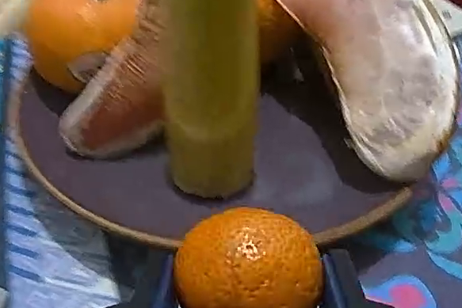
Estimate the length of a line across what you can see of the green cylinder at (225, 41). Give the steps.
True size ≈ 3.2 cm
Endpoints: (165, 41), (258, 41)
Apparent size = 258 - 165 = 93 px
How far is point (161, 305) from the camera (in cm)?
9.7
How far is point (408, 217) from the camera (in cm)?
19.4
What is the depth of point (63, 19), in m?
0.197
